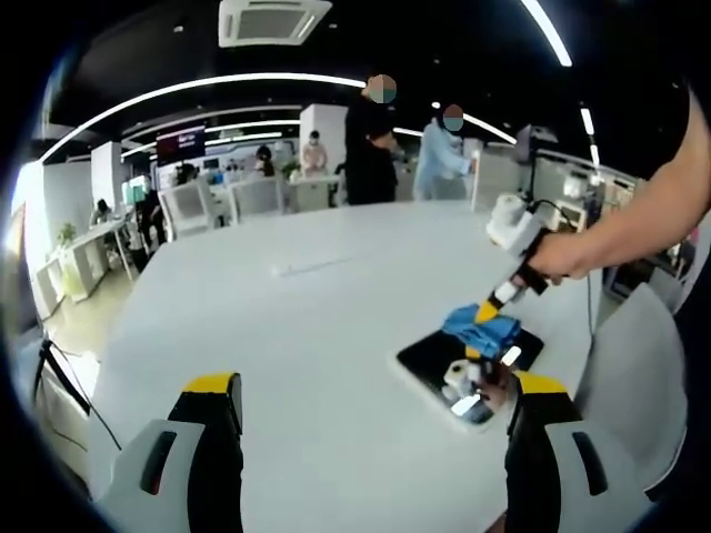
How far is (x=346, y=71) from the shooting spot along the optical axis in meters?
2.991

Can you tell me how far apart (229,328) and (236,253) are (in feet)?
1.244

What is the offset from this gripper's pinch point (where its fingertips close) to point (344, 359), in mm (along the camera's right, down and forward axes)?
(-29, 76, 196)

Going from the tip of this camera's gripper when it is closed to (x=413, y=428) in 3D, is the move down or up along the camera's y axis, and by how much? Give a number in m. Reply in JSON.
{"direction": "down", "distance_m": 0.127}

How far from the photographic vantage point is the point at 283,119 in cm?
486.3

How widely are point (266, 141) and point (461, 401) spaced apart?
658.7 centimetres

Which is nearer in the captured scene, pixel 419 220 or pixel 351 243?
pixel 351 243

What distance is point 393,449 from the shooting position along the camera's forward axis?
0.644 feet

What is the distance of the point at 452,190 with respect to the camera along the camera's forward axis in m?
1.737

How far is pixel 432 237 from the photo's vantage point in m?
0.821

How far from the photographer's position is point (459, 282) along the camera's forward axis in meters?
0.524

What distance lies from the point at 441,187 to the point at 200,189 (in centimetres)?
192.8

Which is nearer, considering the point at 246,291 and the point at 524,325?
the point at 524,325

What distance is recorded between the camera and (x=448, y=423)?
22.1 centimetres

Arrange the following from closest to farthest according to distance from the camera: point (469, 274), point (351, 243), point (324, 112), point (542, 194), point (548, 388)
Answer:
point (548, 388)
point (469, 274)
point (351, 243)
point (324, 112)
point (542, 194)

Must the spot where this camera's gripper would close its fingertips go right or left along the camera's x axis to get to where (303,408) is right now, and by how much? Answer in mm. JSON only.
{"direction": "left", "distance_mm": 73}

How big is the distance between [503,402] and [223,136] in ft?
22.791

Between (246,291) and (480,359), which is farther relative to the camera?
(246,291)

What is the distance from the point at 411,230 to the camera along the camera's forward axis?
88.2 centimetres

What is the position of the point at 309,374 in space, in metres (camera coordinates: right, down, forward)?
(-0.078, 0.141, 0.290)

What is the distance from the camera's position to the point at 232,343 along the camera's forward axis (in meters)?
0.327

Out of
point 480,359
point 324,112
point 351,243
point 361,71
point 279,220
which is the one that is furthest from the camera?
point 324,112

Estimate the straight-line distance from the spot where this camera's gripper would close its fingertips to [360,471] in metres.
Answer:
0.158

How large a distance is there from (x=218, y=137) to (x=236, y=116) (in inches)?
30.08

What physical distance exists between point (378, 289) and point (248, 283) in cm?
30.1

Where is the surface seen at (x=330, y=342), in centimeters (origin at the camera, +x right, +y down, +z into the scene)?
(-5.7, 11.1, 35.0)

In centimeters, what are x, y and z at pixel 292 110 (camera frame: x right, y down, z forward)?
(-187.8, -404.3, 472.8)
